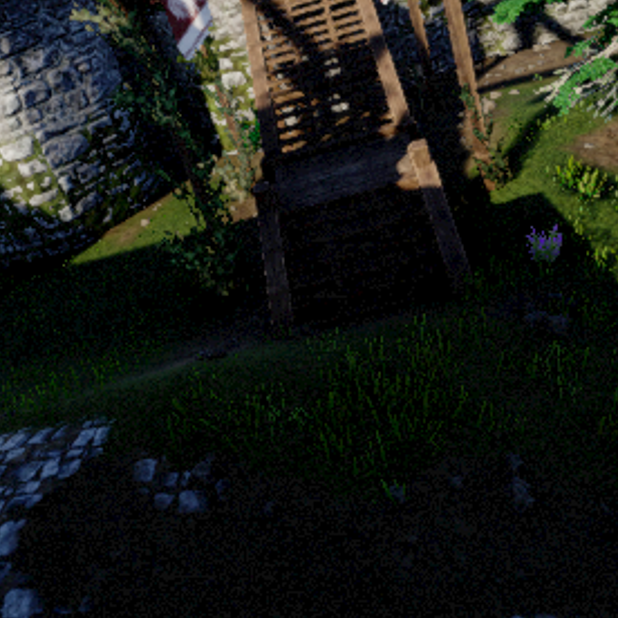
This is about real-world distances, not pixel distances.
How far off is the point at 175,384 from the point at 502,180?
26.4 ft

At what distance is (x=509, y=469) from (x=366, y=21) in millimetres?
12509

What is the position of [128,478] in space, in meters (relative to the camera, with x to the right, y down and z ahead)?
(-1.94, 1.73, 8.19)

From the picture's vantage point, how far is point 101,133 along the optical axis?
2095 centimetres

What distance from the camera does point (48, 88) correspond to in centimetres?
1948

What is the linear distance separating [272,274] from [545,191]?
5.54 metres

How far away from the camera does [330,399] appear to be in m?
8.25

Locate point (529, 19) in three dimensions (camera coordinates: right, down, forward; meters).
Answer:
(7.76, -10.23, 23.70)

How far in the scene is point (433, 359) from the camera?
31.5 ft

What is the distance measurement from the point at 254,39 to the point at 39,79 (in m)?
6.42

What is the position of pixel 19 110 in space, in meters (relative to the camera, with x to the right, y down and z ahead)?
(-8.02, -5.56, 19.16)

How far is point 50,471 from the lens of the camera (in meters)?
8.45

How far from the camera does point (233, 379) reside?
9.56 meters

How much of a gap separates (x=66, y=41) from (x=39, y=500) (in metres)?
15.5

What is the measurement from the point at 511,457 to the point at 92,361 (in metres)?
9.66

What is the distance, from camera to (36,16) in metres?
18.7

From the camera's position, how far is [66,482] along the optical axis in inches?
325

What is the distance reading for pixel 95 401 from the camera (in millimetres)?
9868
